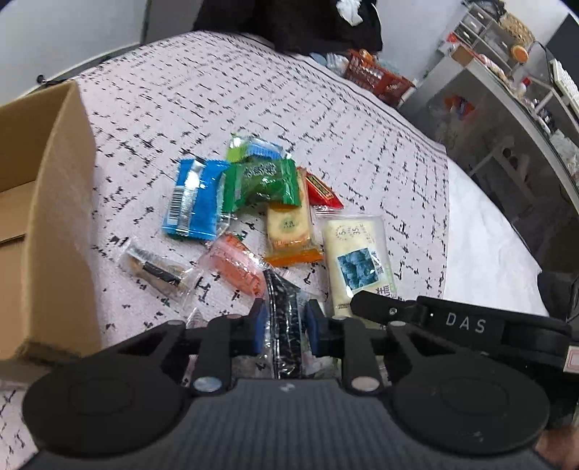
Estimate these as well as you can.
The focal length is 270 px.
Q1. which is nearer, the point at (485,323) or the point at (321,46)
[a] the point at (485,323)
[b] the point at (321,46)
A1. a

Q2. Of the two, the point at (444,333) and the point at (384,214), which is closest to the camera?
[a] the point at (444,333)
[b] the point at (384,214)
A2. a

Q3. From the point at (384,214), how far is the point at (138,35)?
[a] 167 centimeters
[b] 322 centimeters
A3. a

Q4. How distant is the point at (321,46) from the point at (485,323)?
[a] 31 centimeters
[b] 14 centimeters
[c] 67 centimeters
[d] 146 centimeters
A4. c

